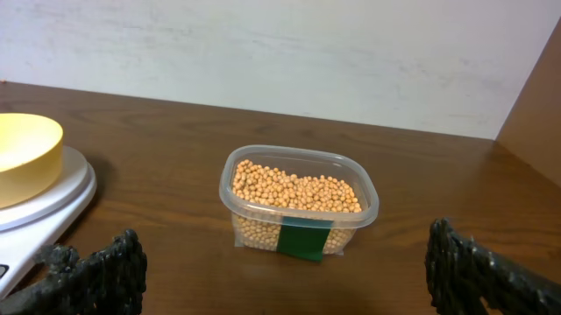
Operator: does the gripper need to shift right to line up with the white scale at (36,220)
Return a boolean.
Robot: false
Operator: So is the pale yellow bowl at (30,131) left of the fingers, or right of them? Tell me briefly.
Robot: Easy: left.
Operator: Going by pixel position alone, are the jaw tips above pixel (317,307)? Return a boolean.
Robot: True.
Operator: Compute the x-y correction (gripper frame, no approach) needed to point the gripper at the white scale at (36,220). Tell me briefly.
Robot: You'd move 0.226 meters left and 0.092 meters down.
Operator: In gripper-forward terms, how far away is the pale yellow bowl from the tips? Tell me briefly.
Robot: Around 0.211 meters forward.
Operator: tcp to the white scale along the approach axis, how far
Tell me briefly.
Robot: Estimated 0.140 meters.
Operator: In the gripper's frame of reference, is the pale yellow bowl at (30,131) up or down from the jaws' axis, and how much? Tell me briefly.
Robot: Shift 0.030 meters down.
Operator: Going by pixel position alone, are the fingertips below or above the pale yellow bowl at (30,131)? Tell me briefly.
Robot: The fingertips appear below the pale yellow bowl at (30,131) in the image.
